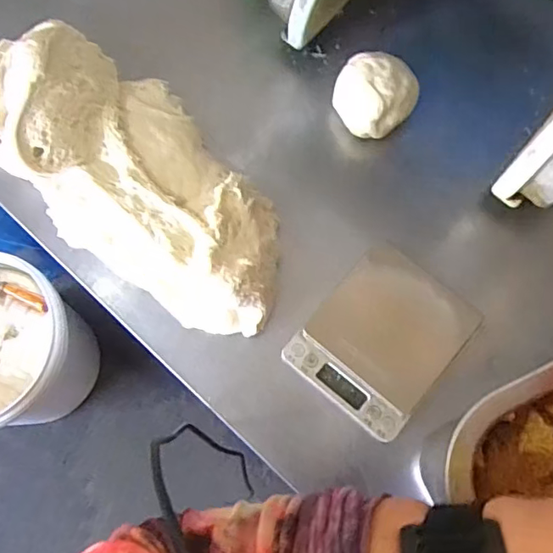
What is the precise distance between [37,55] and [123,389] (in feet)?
3.09

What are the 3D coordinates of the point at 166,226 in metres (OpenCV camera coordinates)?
(-0.085, -0.039, 0.433)

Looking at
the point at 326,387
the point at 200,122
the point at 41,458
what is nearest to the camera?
the point at 326,387

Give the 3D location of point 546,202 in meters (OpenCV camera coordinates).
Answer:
(0.202, -0.055, 0.434)

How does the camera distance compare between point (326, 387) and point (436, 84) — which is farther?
point (436, 84)

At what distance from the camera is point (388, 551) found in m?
0.21

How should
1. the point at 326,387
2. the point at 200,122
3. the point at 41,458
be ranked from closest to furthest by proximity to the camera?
the point at 326,387 < the point at 200,122 < the point at 41,458

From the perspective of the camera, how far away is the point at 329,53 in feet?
1.69

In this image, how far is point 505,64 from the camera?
1.685ft

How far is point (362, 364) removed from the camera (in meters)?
0.43

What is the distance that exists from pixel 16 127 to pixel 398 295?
32.0cm

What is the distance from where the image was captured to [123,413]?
4.037 ft

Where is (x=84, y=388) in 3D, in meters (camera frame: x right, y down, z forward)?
(-0.419, 0.243, 1.197)

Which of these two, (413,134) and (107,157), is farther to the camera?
(413,134)

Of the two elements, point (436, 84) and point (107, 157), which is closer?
point (107, 157)

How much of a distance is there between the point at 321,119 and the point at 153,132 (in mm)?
148

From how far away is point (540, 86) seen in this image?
19.73 inches

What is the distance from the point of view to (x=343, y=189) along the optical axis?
1.594ft

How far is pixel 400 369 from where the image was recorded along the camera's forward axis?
0.43 m

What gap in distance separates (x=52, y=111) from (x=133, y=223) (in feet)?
0.34

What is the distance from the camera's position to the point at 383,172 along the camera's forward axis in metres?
0.49

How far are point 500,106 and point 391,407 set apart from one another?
27.8 centimetres

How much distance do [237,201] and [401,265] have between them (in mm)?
138
